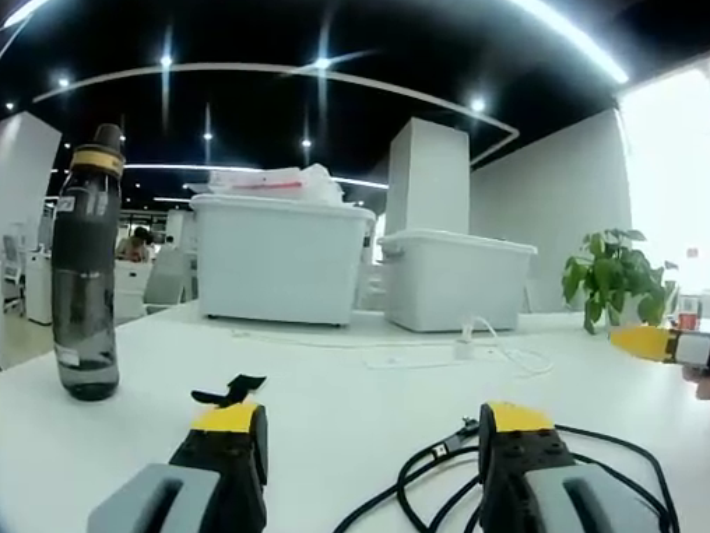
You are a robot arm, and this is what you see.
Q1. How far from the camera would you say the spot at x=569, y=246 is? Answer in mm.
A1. 2457 millimeters

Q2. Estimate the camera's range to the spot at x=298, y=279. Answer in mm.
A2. 657 millimeters

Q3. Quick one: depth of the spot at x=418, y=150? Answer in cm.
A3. 303 centimeters

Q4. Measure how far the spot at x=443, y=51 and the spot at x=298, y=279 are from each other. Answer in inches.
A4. 106 inches

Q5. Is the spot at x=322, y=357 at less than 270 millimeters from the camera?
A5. No

